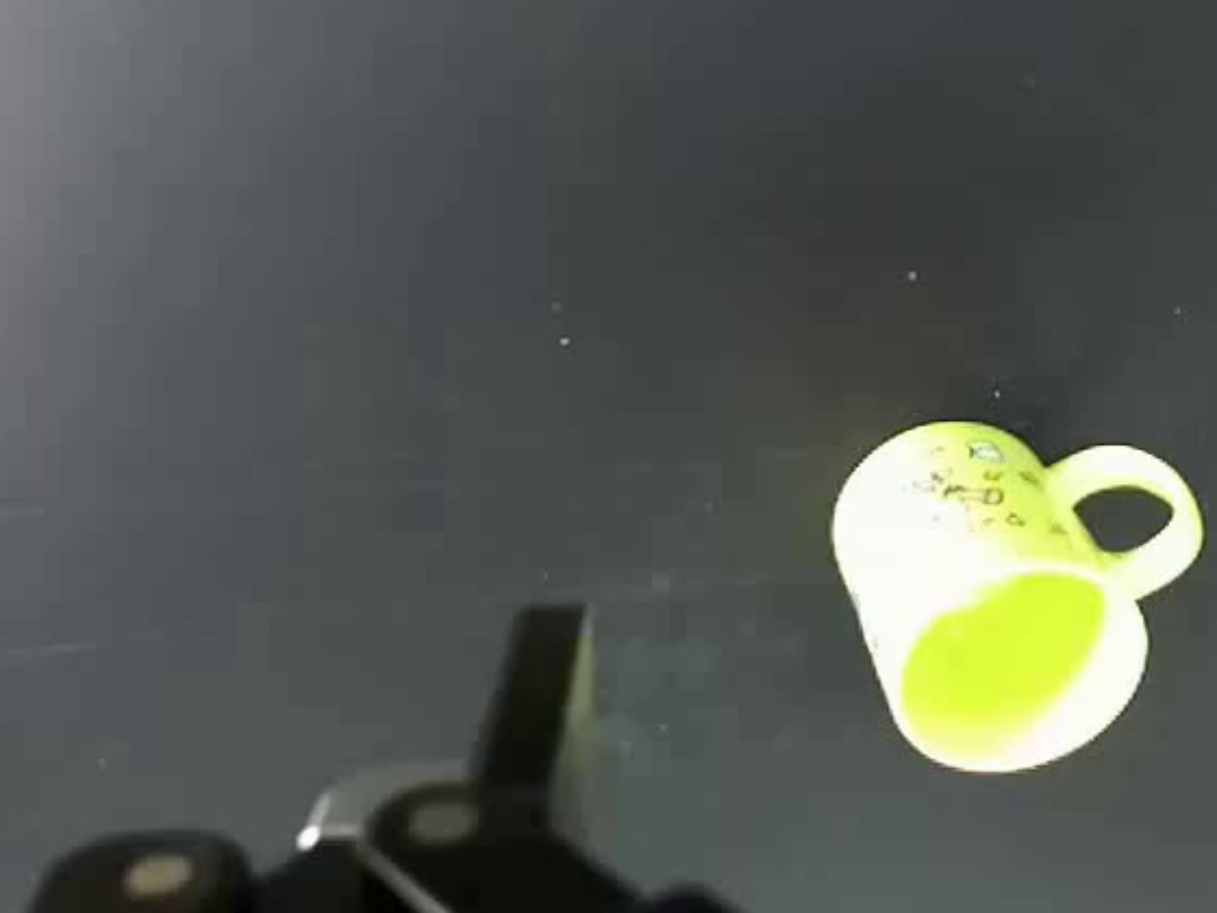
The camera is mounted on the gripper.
Prompt: Suppose the picture is rotated 270 degrees counterclockwise. Is the cup then in the top or bottom half?
A) bottom
B) top
Response: A) bottom

Prompt: Left or right: which direction should I push the cup to close its gap with the photo's centre line?
A) left
B) right
Response: A) left

